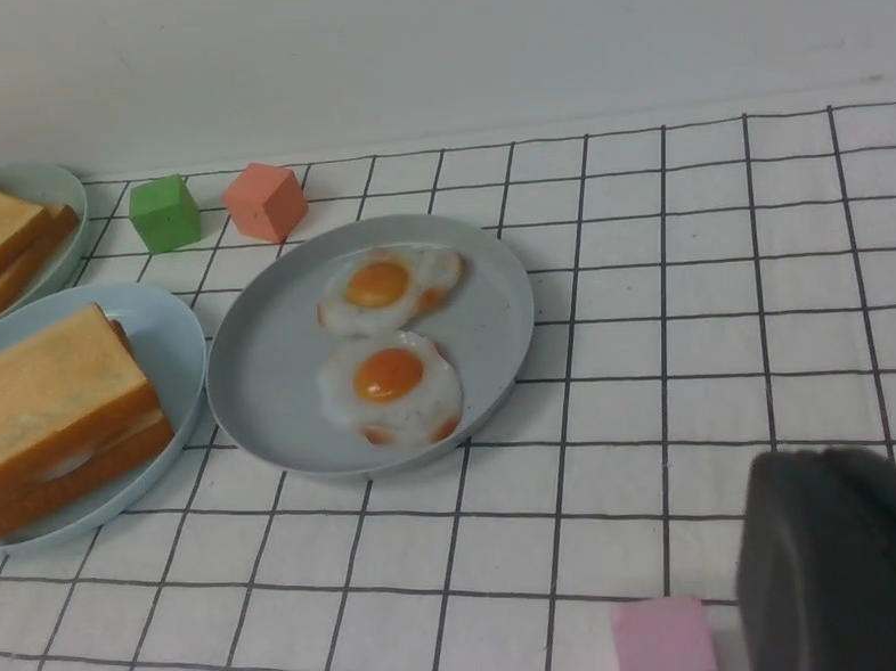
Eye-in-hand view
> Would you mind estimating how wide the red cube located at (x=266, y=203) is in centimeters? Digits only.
4.8
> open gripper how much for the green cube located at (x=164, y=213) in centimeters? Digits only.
4.2
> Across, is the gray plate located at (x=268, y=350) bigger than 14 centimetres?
Yes.
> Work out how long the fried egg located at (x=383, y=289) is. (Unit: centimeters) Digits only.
8.9
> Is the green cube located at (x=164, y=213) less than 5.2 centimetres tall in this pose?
Yes.
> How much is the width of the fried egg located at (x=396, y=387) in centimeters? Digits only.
7.9
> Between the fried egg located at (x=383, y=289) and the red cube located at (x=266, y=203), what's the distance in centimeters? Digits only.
10.6
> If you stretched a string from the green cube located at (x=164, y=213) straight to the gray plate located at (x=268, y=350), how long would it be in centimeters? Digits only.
13.9
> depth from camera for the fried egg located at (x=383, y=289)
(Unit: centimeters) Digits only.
59.6
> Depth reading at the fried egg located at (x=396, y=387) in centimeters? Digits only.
54.5
